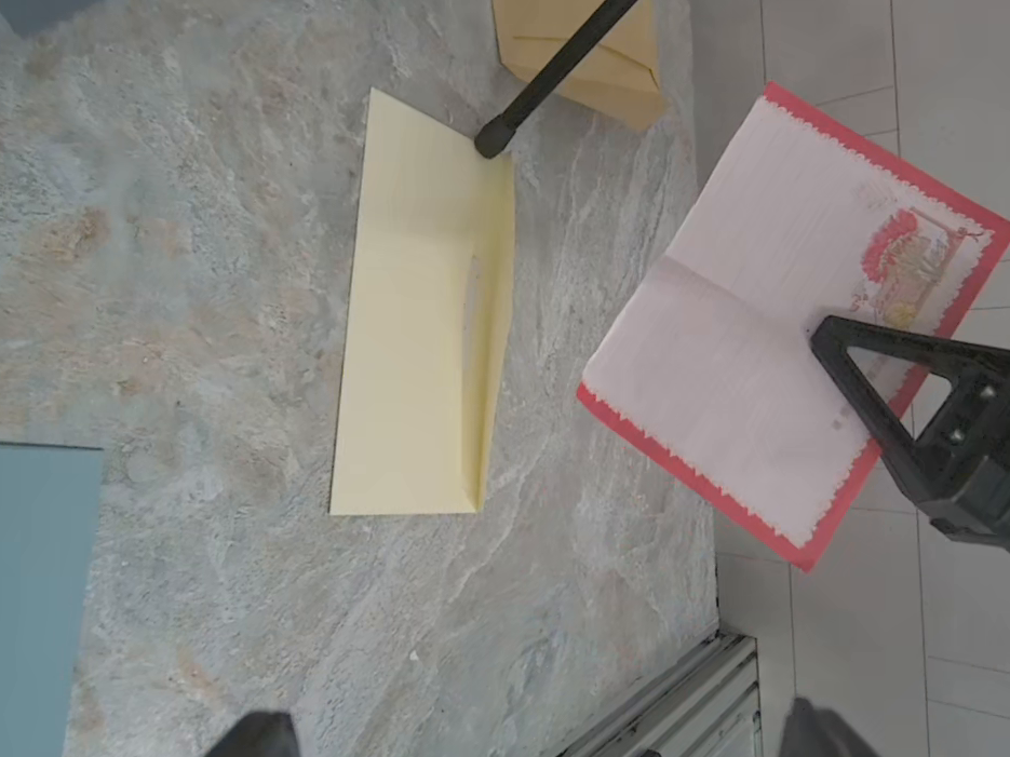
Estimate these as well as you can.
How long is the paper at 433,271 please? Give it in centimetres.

21.6 centimetres

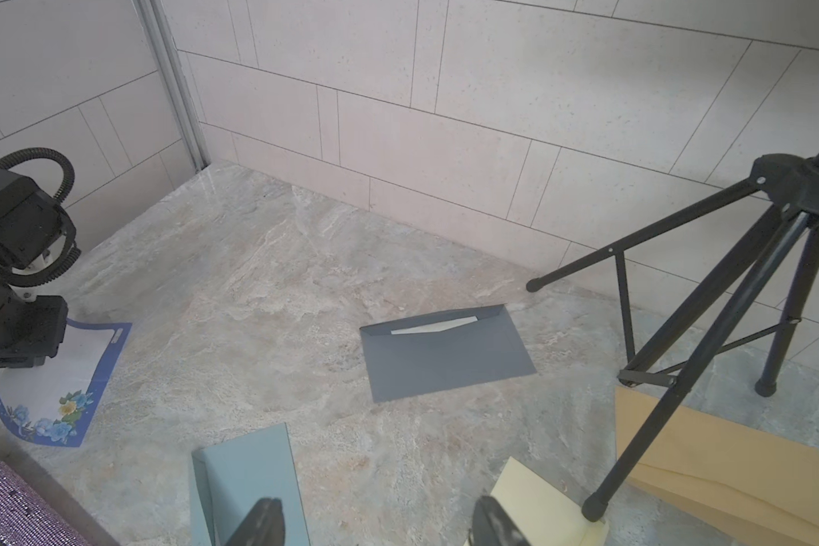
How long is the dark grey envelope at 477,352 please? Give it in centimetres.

22.1 centimetres

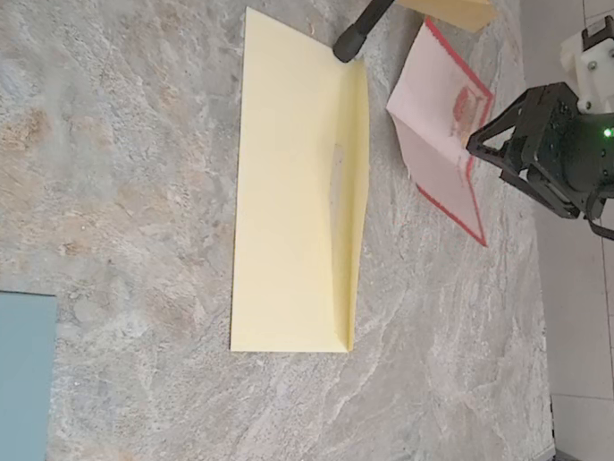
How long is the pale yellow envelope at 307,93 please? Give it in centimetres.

21.6 centimetres

